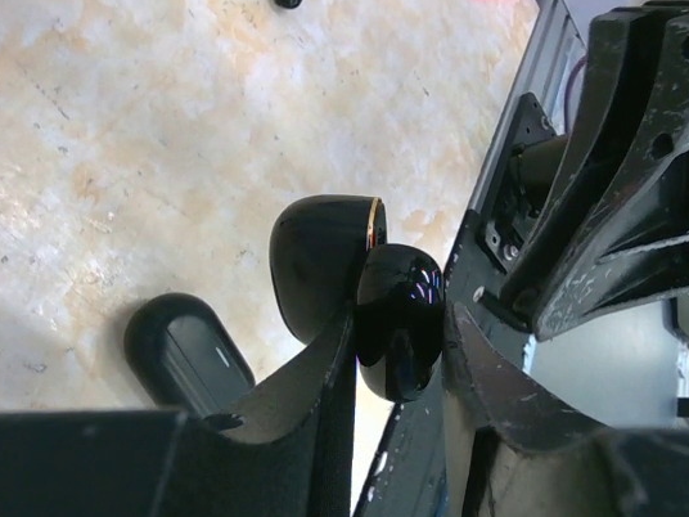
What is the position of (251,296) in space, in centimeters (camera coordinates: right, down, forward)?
(-4.5, 1.8, 28.0)

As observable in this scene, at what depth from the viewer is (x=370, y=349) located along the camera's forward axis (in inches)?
5.18

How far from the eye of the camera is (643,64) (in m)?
0.192

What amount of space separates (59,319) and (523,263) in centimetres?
17.6

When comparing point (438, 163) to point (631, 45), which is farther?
point (438, 163)

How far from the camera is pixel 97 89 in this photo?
24.1cm

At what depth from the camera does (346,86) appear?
35.1cm

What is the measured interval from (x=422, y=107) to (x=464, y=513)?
0.354m

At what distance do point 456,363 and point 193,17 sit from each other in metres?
0.242

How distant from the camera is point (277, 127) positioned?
0.307m

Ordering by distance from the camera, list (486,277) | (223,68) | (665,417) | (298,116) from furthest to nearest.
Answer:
(665,417)
(486,277)
(298,116)
(223,68)

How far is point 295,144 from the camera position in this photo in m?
0.314

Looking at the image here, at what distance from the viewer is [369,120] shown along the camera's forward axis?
0.363 m

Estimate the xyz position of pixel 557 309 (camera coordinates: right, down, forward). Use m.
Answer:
(0.078, 0.019, 0.196)

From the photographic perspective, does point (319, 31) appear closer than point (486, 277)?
Yes

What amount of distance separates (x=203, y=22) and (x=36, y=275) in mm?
148

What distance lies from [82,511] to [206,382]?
0.205 meters

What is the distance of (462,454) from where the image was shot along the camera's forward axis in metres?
0.098

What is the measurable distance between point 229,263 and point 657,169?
0.190 m

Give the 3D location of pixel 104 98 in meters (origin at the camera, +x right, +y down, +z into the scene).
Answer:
(-0.100, -0.067, 0.242)

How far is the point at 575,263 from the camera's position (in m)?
0.190

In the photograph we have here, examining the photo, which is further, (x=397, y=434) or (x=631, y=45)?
(x=397, y=434)

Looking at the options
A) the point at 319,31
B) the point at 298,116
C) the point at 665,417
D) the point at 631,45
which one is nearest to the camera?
the point at 631,45
